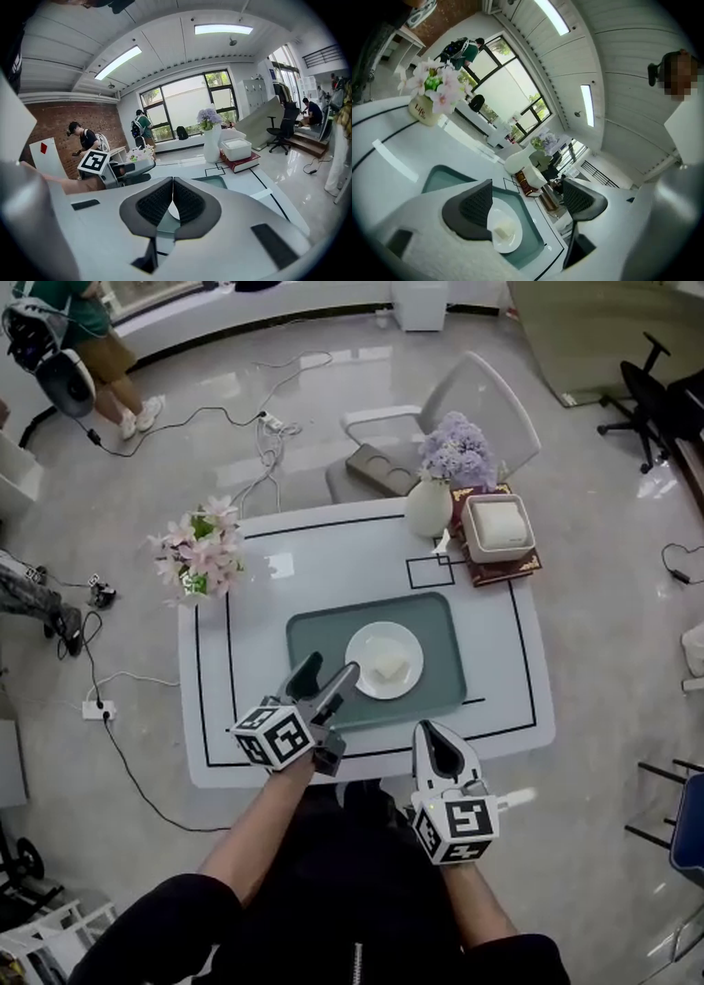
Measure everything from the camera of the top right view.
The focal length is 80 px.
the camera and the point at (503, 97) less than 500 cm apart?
yes
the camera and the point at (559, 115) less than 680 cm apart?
yes
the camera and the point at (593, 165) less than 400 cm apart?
no
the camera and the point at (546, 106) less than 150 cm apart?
no
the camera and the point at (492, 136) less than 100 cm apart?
no
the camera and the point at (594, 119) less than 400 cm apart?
yes
